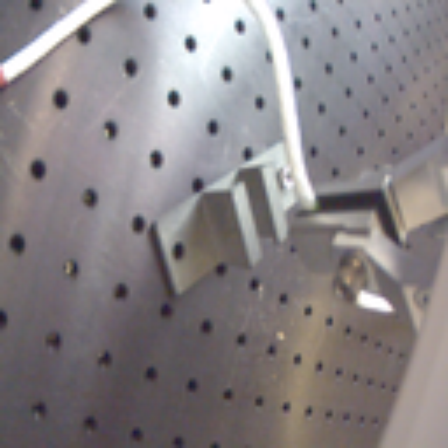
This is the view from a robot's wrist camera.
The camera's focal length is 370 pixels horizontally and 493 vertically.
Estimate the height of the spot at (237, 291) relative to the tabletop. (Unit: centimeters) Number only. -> 0.0
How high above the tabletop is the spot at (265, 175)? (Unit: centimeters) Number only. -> 2.8
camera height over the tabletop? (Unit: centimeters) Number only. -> 16.4
